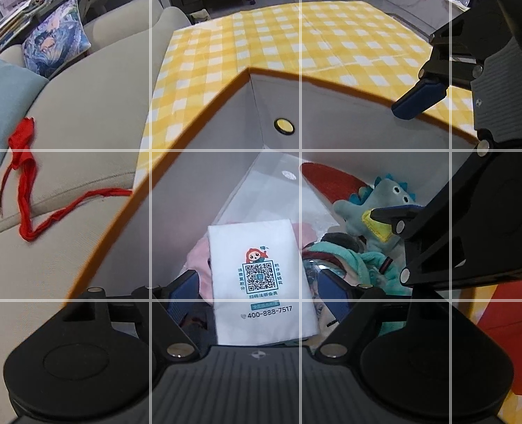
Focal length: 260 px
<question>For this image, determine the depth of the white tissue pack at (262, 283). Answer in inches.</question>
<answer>6.9 in</answer>
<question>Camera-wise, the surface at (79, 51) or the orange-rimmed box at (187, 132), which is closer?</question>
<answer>the orange-rimmed box at (187, 132)</answer>
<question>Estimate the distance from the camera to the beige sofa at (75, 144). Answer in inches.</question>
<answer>14.5 in</answer>
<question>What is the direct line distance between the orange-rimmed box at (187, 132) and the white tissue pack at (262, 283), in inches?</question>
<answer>4.7 in</answer>
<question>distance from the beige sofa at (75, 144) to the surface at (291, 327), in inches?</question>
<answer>17.9 in</answer>
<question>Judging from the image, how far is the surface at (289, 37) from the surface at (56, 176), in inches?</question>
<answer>19.9 in</answer>
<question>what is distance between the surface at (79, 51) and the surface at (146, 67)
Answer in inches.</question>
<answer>18.5 in</answer>
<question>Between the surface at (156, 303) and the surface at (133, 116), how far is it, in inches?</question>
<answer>15.8 in</answer>
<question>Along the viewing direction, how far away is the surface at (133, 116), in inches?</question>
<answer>15.1 in</answer>
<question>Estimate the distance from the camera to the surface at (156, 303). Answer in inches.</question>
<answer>3.2 in</answer>
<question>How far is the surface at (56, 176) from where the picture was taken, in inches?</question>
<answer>13.2 in</answer>
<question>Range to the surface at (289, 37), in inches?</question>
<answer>17.2 in</answer>
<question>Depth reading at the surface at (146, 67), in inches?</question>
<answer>18.7 in</answer>
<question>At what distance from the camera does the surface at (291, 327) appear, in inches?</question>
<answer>6.1 in</answer>
